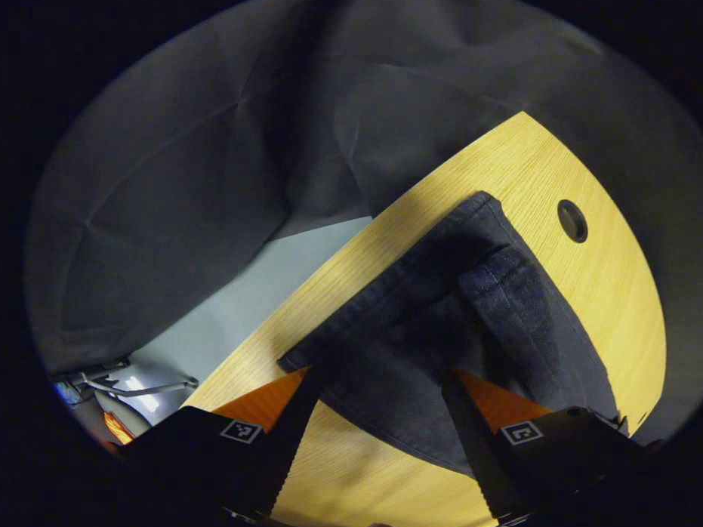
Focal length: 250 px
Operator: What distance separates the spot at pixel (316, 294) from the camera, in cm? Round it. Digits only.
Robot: 16
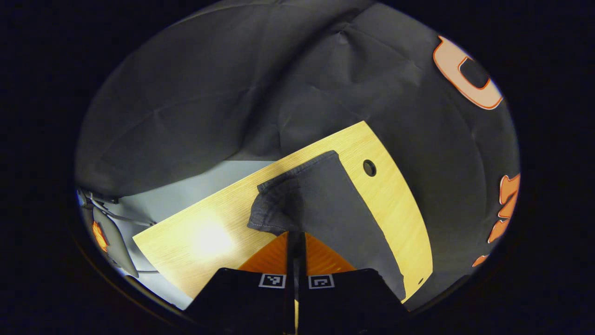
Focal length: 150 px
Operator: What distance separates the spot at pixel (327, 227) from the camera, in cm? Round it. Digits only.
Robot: 31
